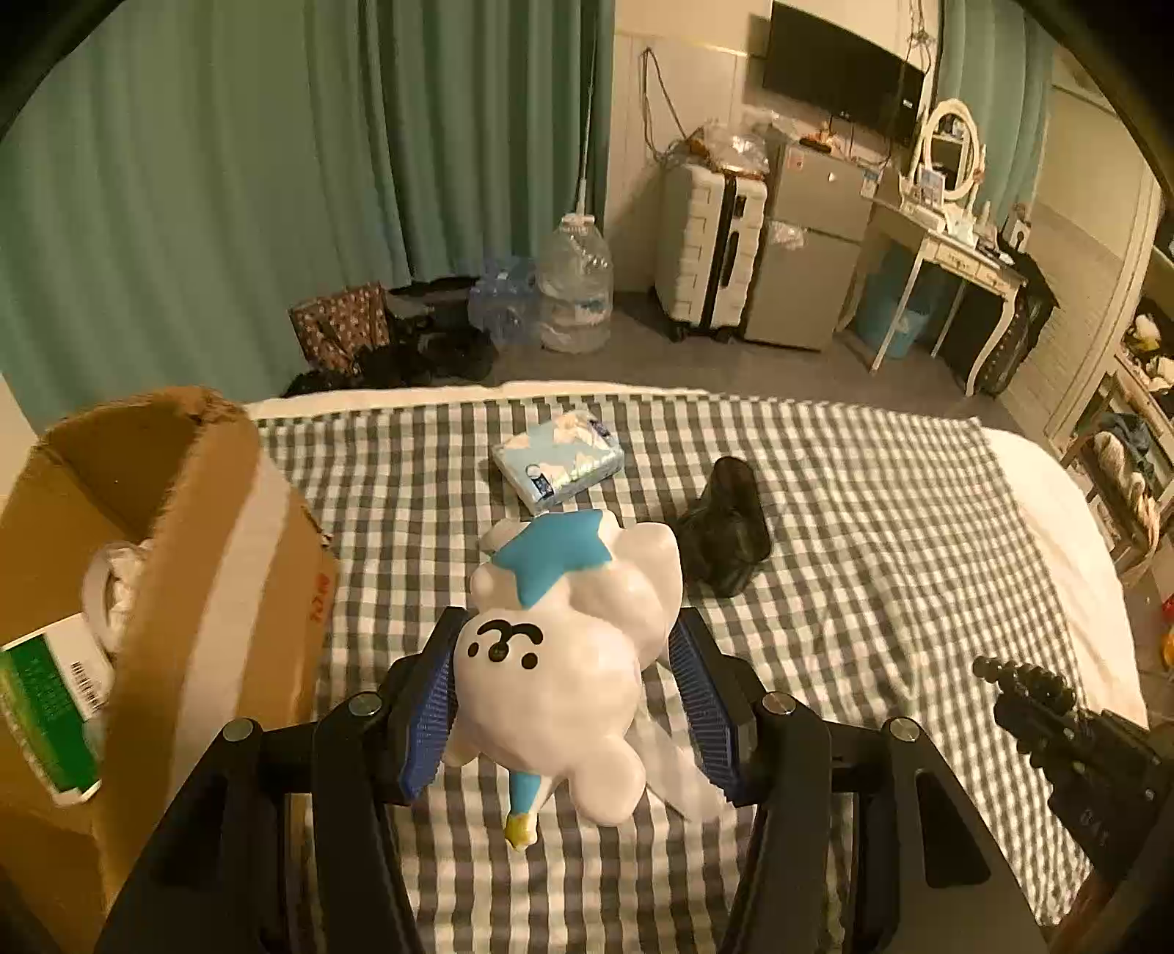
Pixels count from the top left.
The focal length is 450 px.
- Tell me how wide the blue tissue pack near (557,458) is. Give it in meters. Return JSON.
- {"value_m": 0.074}
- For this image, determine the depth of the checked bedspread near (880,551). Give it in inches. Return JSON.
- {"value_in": 10.4}
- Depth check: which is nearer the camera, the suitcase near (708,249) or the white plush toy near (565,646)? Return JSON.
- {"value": "white plush toy"}
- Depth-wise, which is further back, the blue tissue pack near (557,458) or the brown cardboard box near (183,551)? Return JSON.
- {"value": "blue tissue pack"}
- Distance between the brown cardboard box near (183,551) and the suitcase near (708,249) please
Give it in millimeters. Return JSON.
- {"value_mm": 1507}
